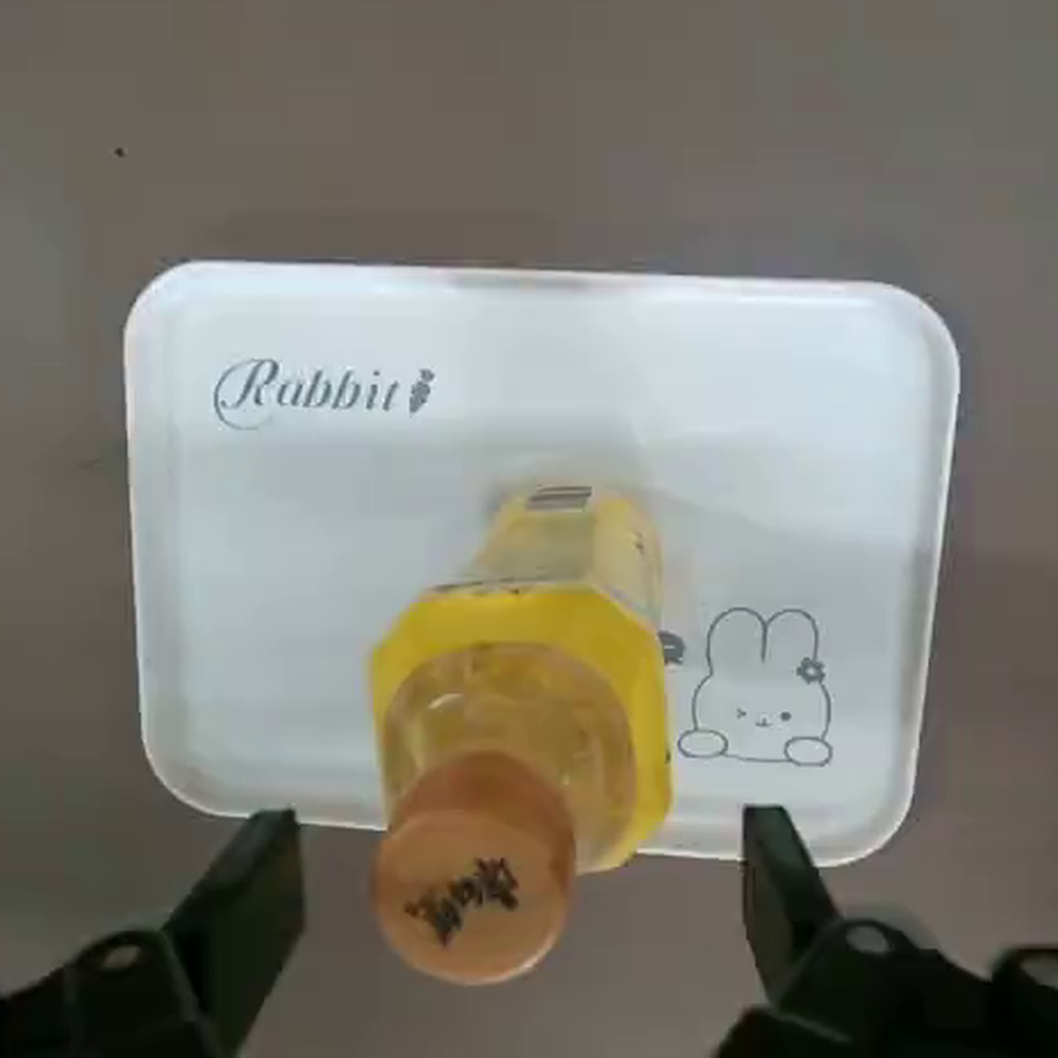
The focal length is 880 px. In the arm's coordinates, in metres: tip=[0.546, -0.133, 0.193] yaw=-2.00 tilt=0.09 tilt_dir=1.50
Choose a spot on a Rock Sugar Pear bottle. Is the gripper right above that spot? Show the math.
Rock Sugar Pear bottle: at (576, 624)
Where the gripper would land: (527, 824)
Error right in the image: about 0.007 m
Error up in the image: about 0.032 m
Image right, in the arm's axes = (cos(yaw), sin(yaw)) = (cos(-2.00), sin(-2.00)) = (-0.416, -0.909)
Image up, in the arm's axes = (-sin(yaw), cos(yaw)) = (0.909, -0.416)
Move = error right * image right + error up * image up = 0.007 * (-0.416, -0.909) + 0.032 * (0.909, -0.416) = (0.026, -0.020) m
Target = tip + move = (0.546, -0.133) + (0.026, -0.020) = (0.572, -0.153) m
Length of the move = sqrt(0.026^2 + (-0.020)^2) = 0.033 m
Lined up (within 0.02 m)? 0.033 >= 0.02, so no
